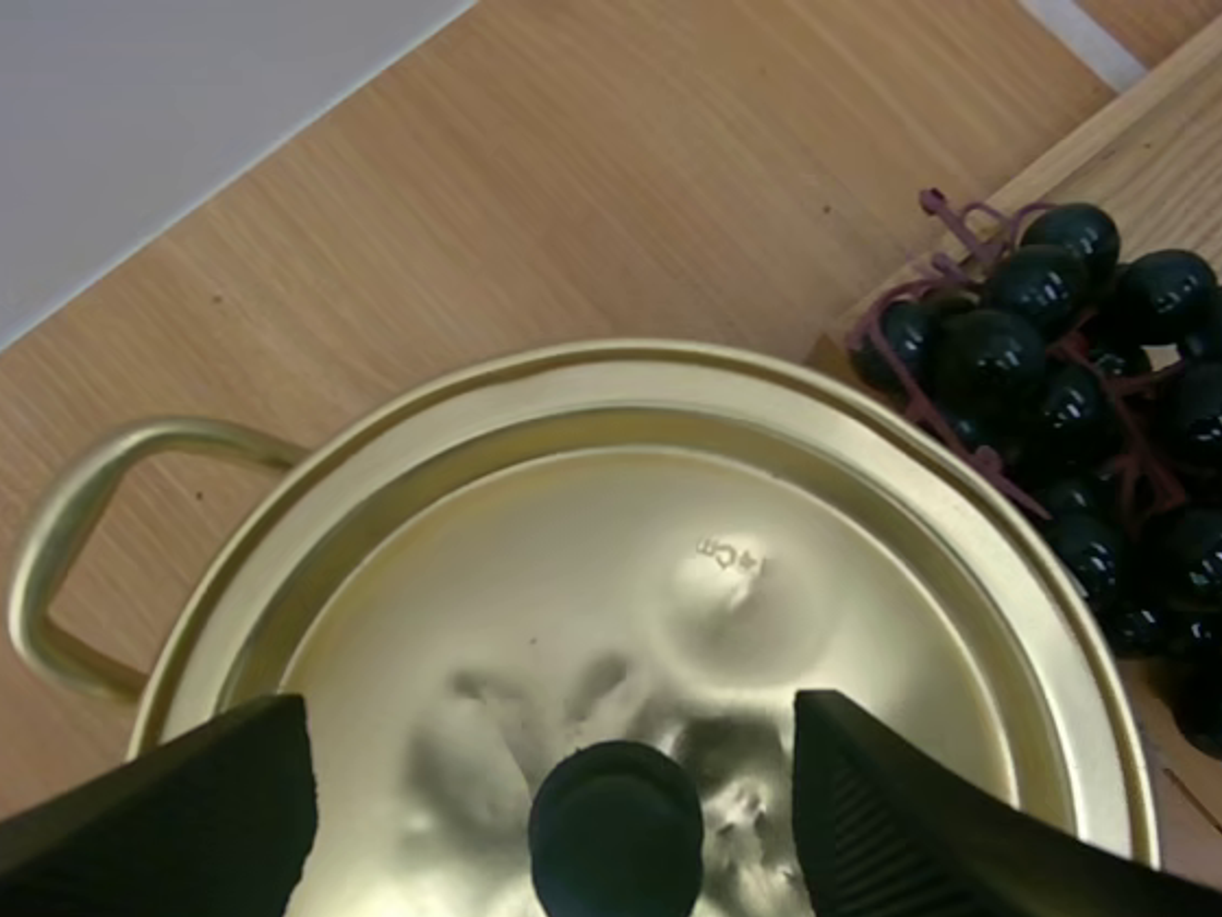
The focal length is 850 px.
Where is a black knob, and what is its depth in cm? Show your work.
Pixel: (616, 843)
Edge pixels: (529, 848), (701, 848)
Size in pixels = 701 − 529 = 172 px
Actual size ≈ 2.4 cm
Depth = focal length × actual size ÷ size in pixels = 850 × 2.4 ÷ 172 = 11.9 cm
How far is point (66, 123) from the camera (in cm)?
24.6
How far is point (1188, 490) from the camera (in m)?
0.170
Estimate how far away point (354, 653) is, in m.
0.151
